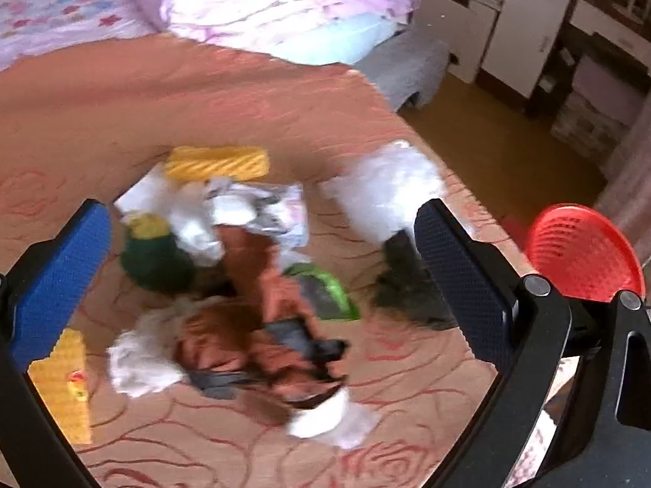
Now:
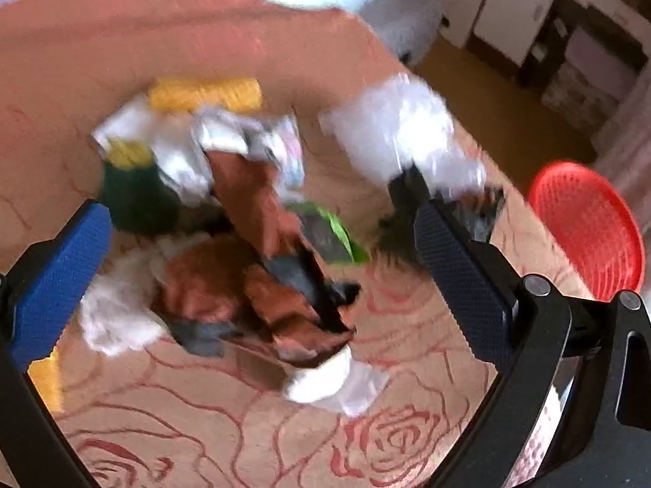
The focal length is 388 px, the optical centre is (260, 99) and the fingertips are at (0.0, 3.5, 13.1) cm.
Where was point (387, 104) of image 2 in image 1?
[384, 171]
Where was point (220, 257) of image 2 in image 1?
[230, 317]
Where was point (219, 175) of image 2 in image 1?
[229, 247]
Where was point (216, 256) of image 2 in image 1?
[227, 316]
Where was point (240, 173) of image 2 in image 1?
[247, 244]
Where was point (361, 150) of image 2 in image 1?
[360, 214]
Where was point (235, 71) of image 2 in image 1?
[244, 137]
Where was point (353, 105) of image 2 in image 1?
[353, 172]
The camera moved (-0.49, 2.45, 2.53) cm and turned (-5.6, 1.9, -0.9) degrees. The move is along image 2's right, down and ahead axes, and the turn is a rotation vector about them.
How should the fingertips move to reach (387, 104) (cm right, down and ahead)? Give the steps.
In image 1: (384, 171)
Lens distortion: too large to triangulate
Depth by eye ≈ 24.4 cm
Right of the camera ≈ 8.3 cm
Down from the camera ≈ 0.3 cm
From the fingertips = (right, down, depth) - fingertips = (8.3, 0.3, 24.4) - (0.0, 3.5, 13.1) = (8.3, -3.2, 11.3) cm
If I closed now, would that point be between the fingertips? no
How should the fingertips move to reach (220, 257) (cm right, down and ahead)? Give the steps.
In image 1: (230, 317)
Lens distortion: too large to triangulate
Depth by eye ≈ 14.0 cm
Right of the camera ≈ -1.5 cm
Down from the camera ≈ 6.1 cm
From the fingertips = (right, down, depth) - fingertips = (-1.5, 6.1, 14.0) - (0.0, 3.5, 13.1) = (-1.5, 2.6, 0.9) cm
If I closed now, would that point be between the fingertips? no
